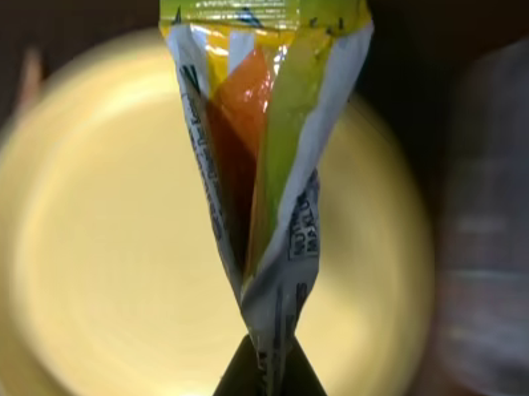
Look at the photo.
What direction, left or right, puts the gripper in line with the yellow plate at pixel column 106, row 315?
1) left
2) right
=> 1)
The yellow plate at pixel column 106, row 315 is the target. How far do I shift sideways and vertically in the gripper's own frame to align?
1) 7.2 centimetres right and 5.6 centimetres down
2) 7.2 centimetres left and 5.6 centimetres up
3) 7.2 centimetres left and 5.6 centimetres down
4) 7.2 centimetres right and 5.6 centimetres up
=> 3)
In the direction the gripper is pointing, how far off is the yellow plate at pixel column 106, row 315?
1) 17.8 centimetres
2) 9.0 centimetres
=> 2)
